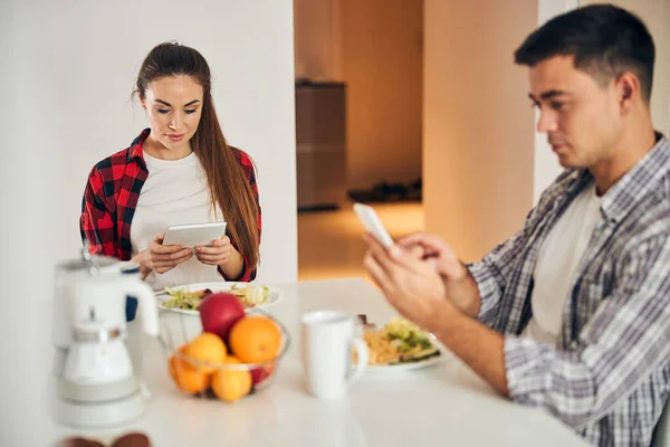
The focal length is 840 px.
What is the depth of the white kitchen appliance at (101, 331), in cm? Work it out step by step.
Edges: (106, 257), (106, 427)
Physical span ~ 25.7 cm
Apparent span = 427 - 257 = 170 px
Distance = focal length * physical span / apparent span = 840 * 25.7 / 170 = 127.0 cm
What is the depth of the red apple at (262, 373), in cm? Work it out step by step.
Edges: (250, 373), (274, 367)
Physical span ~ 3.9 cm
Apparent span = sqrt((274 - 250)**2 + (373 - 367)**2) = 25 px
Distance = focal length * physical span / apparent span = 840 * 3.9 / 25 = 131.0 cm
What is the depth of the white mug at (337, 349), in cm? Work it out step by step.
Edges: (334, 310), (334, 399)
Physical span ~ 13.9 cm
Apparent span = 399 - 310 = 89 px
Distance = focal length * physical span / apparent span = 840 * 13.9 / 89 = 131.2 cm
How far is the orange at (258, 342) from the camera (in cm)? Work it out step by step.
Edges: (228, 339), (281, 339)
Physical span ~ 8.3 cm
Apparent span = 281 - 228 = 53 px
Distance = focal length * physical span / apparent span = 840 * 8.3 / 53 = 131.5 cm
